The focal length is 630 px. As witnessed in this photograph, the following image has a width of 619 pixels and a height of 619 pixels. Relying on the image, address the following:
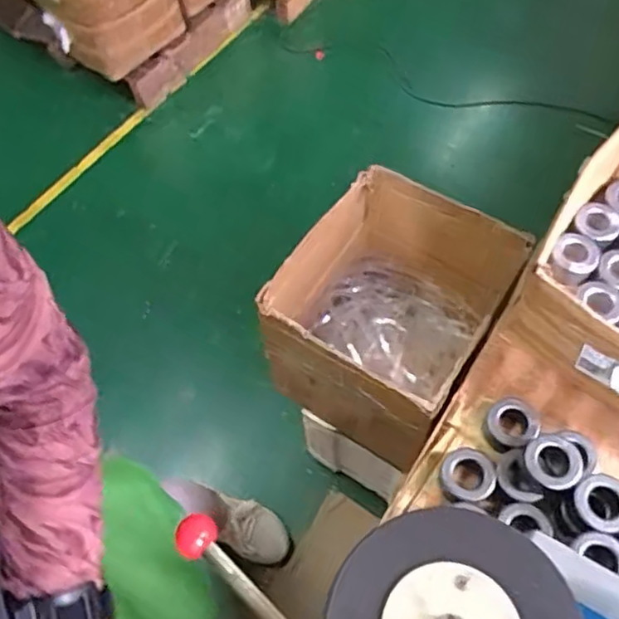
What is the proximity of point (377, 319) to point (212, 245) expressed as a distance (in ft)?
2.438

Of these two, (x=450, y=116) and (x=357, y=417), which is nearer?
(x=357, y=417)

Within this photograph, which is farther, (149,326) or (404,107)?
(404,107)

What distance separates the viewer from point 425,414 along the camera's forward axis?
2.642 ft

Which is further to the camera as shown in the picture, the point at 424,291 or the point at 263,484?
the point at 263,484

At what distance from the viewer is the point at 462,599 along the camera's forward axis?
331 mm

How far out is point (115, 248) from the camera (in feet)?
5.487

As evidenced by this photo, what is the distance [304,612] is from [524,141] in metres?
1.368

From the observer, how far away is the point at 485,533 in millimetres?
349

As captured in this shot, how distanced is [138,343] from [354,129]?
95.0cm

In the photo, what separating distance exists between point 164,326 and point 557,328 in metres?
1.108

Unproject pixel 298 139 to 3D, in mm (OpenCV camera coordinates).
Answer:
(-35, -525, 1938)

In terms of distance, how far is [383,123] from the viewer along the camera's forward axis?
1.978 meters

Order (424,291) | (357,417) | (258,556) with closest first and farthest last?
1. (357,417)
2. (424,291)
3. (258,556)

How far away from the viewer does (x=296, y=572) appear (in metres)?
1.267

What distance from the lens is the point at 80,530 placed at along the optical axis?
41.9 centimetres

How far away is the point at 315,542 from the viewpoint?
1.293m

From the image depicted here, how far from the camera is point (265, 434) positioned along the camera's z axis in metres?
1.472

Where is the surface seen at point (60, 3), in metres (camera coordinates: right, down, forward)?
(-0.653, -0.801, 1.640)

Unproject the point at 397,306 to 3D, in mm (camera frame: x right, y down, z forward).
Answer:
(157, -5, 1113)

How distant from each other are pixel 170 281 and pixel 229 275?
15.5 centimetres

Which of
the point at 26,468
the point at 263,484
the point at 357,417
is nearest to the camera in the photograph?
the point at 26,468

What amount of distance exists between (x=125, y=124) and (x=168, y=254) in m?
0.542
